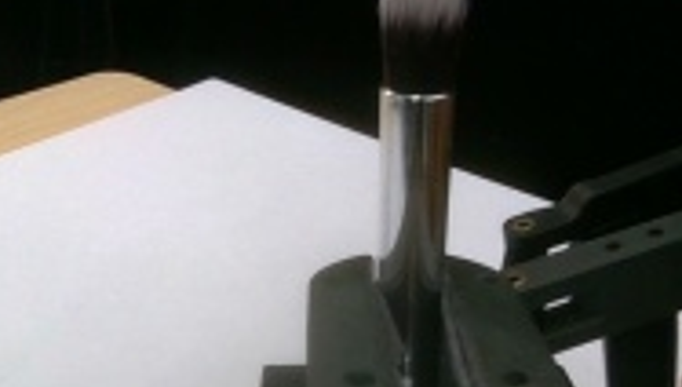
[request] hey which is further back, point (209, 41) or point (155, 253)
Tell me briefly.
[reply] Comparing point (209, 41) with point (155, 253), the object at greater depth is point (209, 41).
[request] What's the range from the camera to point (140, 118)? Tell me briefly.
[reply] From where the picture was taken, point (140, 118) is about 53.0 centimeters away.
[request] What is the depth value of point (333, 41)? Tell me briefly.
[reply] The z-distance from the camera to point (333, 41) is 117.2 centimeters.
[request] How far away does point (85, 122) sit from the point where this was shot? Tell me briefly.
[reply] Point (85, 122) is at a depth of 55.6 centimeters.
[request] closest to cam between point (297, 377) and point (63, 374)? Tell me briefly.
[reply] Of point (297, 377) and point (63, 374), the lower depth value goes to point (297, 377).
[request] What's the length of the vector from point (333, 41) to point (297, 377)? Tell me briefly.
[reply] Measured in 3D, the distance from point (333, 41) to point (297, 377) is 111.2 centimeters.
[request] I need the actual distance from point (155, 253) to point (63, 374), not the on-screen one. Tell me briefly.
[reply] The distance of point (155, 253) from point (63, 374) is about 9.7 centimeters.
